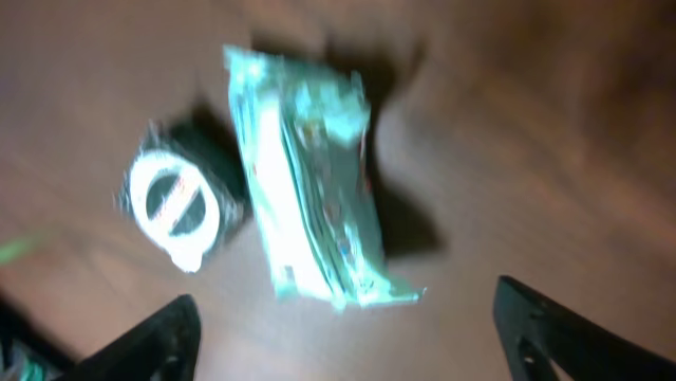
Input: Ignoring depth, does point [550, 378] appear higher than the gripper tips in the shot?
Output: No.
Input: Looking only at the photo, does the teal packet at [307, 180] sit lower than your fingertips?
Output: No.
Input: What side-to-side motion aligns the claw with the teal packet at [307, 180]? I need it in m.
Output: 0.011m to the left.
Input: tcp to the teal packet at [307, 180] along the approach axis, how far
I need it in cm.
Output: About 4.9cm.
